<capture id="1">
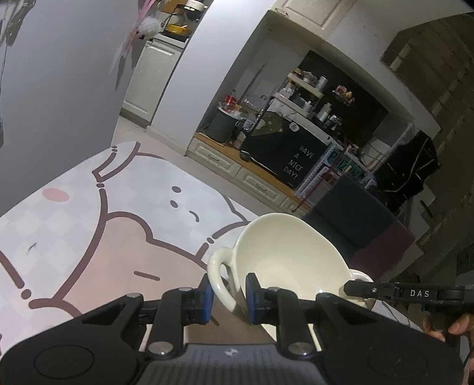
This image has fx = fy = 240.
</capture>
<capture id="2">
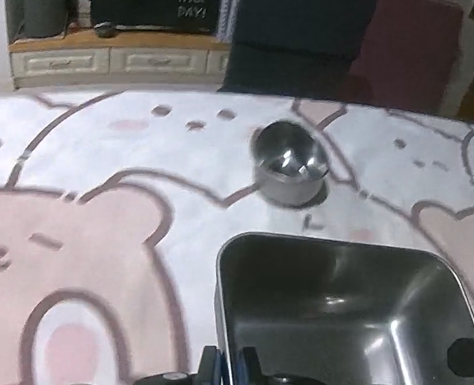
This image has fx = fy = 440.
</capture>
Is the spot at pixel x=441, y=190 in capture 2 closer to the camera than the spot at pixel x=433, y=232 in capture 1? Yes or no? yes
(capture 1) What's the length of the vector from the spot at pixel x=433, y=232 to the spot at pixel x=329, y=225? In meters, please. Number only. 1.72
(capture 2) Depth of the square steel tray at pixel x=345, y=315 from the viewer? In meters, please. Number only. 0.22
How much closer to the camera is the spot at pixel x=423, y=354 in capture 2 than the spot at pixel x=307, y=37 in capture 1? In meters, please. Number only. 1.45
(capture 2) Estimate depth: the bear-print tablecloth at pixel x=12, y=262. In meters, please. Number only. 0.36
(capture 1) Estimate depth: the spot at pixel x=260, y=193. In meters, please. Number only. 2.14
